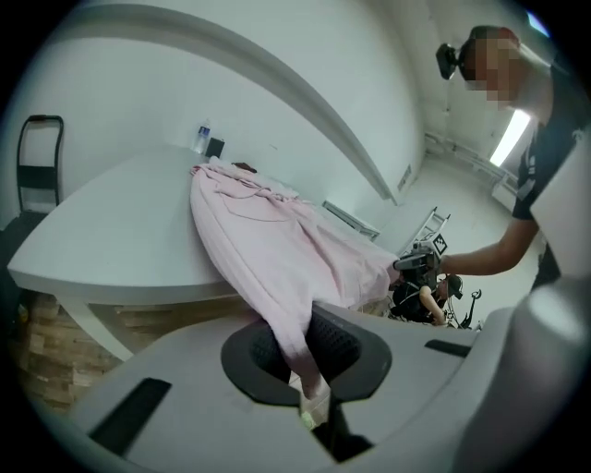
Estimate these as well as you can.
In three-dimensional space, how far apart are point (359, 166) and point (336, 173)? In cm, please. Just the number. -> 43
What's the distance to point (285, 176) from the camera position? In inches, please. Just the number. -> 46
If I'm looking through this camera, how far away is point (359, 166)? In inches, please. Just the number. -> 64
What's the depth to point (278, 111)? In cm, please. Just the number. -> 80
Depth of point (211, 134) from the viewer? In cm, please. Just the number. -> 69
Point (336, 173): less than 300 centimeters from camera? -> yes
